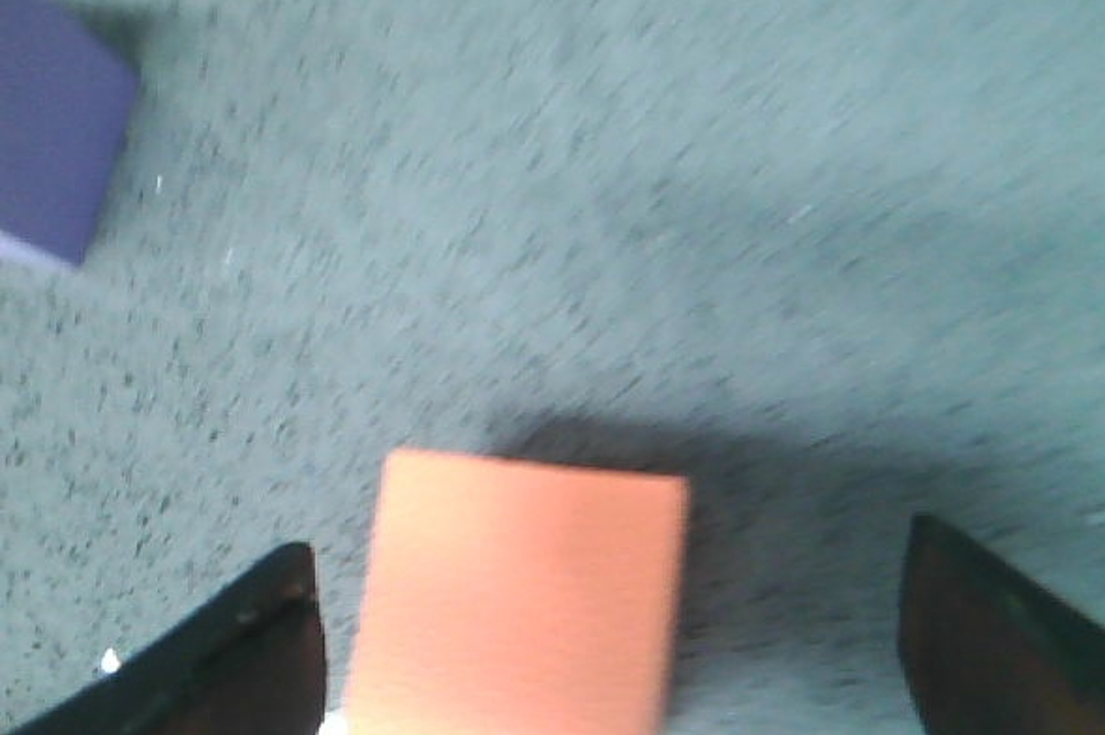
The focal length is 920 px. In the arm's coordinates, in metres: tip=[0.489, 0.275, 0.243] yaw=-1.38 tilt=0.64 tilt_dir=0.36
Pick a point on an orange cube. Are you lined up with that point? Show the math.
Orange cube: pixel (518, 615)
Going straight down, the gripper lands at: (655, 601)
Offset right in the image ≈ -0.026 m
Offset up in the image ≈ -0.002 m
Image right, in the arm's axes = (cos(yaw), sin(yaw)) = (cos(-1.38), sin(-1.38)) = (0.190, -0.982)
Image up, in the arm's axes = (-sin(yaw), cos(yaw)) = (0.982, 0.190)
Move = offset right * image right + offset up * image up = -0.026 * (0.190, -0.982) + (-0.002) * (0.982, 0.190) = (-0.007, 0.025) m
New position = tip + move = (0.489, 0.275) + (-0.007, 0.025) = (0.482, 0.300) m
Length of the move = sqrt((-0.007)^2 + 0.025^2) = 0.026 m
Lined up (within 0.02 m)? 0.026 >= 0.02, so no
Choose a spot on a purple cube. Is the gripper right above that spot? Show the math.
Purple cube: pixel (68, 90)
Going straight down, the gripper lands at: (655, 601)
Offset right in the image ≈ -0.149 m
Offset up in the image ≈ 0.131 m
Image right, in the arm's axes = (cos(yaw), sin(yaw)) = (cos(-1.38), sin(-1.38)) = (0.190, -0.982)
Image up, in the arm's axes = (-sin(yaw), cos(yaw)) = (0.982, 0.190)
Move = offset right * image right + offset up * image up = -0.149 * (0.190, -0.982) + 0.131 * (0.982, 0.190) = (0.100, 0.171) m
New position = tip + move = (0.489, 0.275) + (0.100, 0.171) = (0.589, 0.446) m
Length of the move = sqrt(0.100^2 + 0.171^2) = 0.198 m
Lined up (within 0.02 m)? 0.198 >= 0.02, so no
